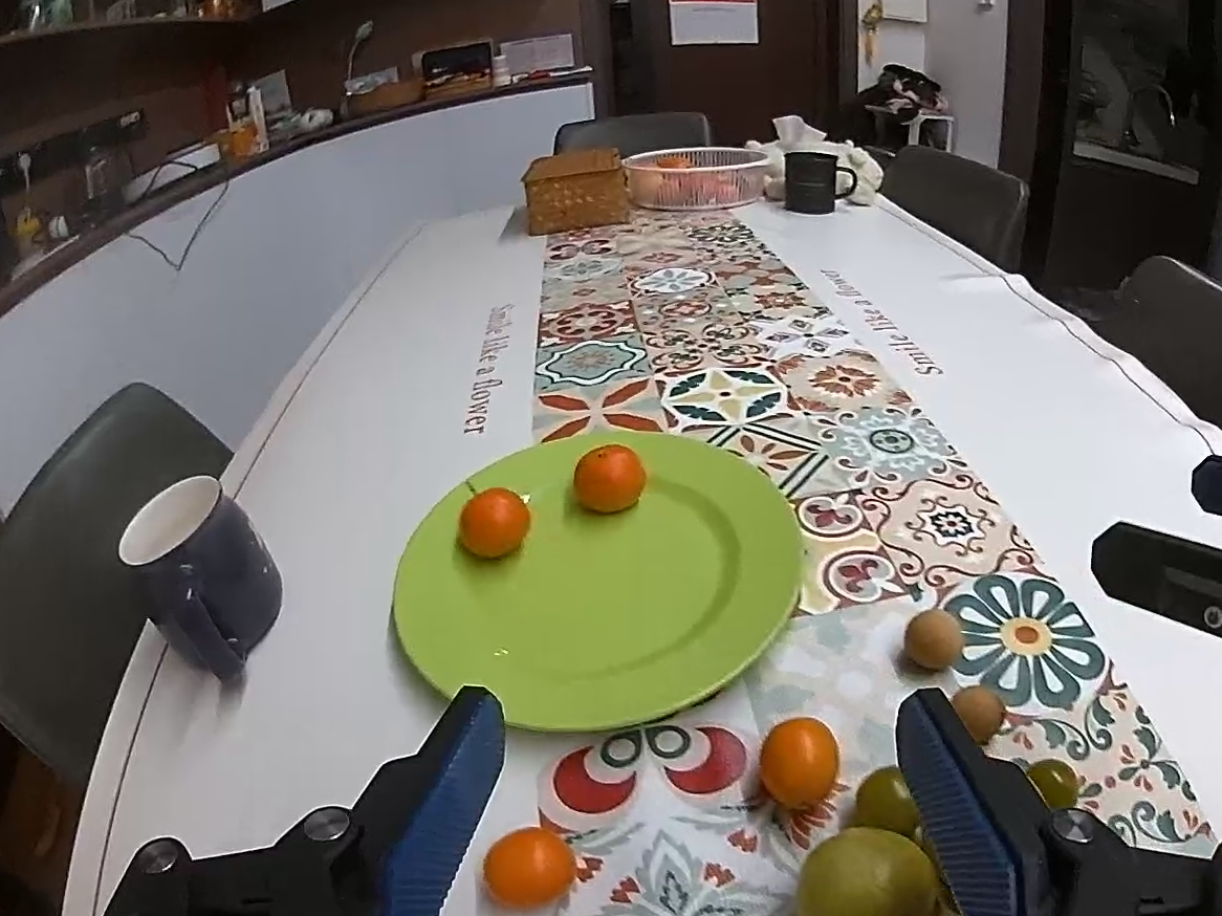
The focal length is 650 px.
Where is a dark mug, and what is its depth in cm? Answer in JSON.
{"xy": [203, 566], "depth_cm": 26.8}
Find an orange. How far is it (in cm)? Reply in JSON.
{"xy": [798, 756], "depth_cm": 23.3}
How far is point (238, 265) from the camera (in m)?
1.104
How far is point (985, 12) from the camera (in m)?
1.417
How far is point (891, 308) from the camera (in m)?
0.621
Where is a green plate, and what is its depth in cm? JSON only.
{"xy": [623, 618], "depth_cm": 31.9}
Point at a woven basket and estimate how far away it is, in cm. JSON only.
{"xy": [570, 188], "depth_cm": 86.2}
